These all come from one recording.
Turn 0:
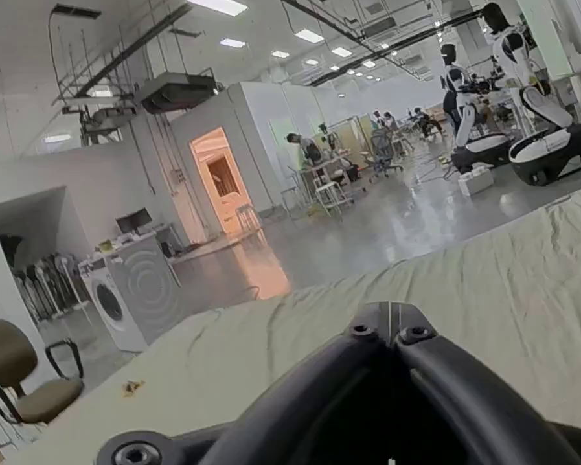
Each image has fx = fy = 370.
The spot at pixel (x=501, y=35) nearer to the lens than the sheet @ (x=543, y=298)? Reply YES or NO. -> NO
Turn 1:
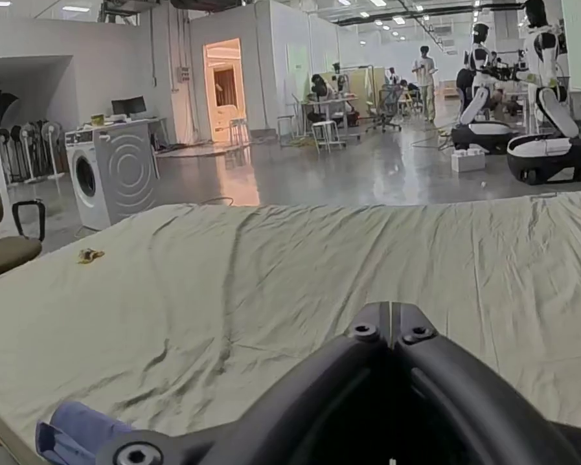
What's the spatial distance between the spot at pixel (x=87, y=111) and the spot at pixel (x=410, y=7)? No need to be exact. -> The distance is about 649 cm.
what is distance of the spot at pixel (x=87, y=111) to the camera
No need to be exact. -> That's 614 cm.
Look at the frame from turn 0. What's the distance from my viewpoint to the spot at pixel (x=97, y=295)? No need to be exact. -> 297 cm, roughly.
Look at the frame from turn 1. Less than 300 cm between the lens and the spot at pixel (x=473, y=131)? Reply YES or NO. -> NO
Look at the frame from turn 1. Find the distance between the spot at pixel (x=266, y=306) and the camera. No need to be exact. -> Estimated at 76 cm.
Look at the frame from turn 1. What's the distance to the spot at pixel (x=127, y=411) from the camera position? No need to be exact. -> Roughly 51 cm.
